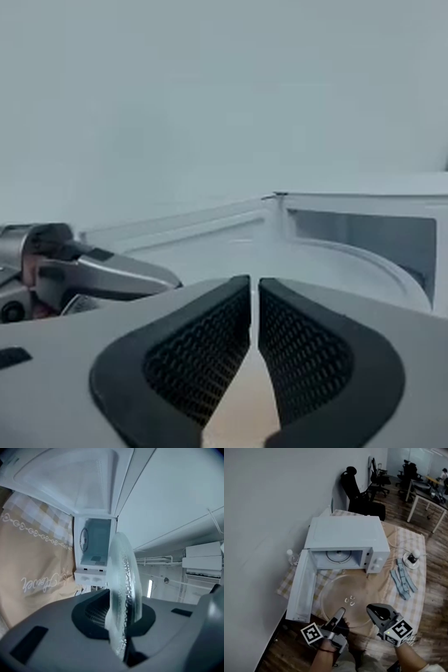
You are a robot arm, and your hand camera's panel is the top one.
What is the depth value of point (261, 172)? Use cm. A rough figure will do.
90 cm
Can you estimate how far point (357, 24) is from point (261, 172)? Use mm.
882 mm
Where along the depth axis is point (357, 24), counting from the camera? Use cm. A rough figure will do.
82 cm
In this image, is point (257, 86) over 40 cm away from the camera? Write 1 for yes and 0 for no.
1
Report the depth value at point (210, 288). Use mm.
106 mm
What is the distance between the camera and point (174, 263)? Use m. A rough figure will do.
0.41 m
